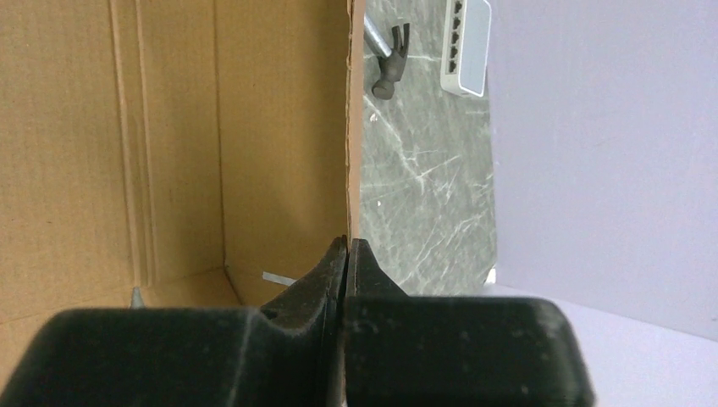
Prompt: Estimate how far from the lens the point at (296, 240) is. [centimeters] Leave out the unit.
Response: 18.5

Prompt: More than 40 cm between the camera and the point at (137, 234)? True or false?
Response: False.

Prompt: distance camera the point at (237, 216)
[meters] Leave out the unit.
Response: 0.206

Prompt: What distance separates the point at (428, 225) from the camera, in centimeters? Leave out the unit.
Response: 41.8

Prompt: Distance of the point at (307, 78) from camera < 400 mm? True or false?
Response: True.

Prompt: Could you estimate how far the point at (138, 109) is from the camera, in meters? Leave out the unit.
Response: 0.171

